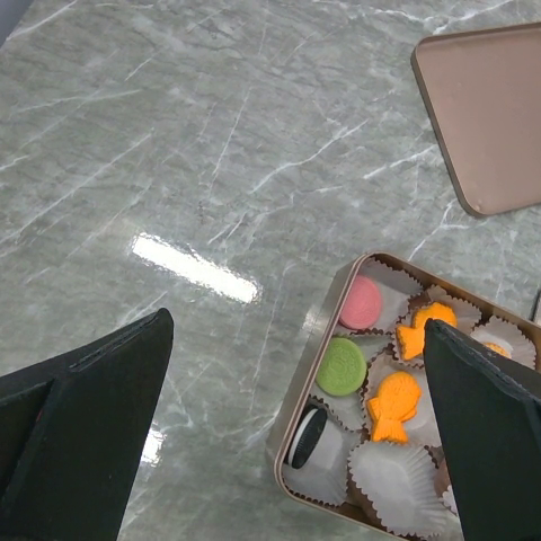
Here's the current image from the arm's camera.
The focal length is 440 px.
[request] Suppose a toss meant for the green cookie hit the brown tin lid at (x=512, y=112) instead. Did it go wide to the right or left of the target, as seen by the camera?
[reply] right
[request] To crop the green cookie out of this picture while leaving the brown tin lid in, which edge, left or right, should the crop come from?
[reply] left
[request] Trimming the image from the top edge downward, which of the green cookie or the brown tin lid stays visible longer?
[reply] the green cookie
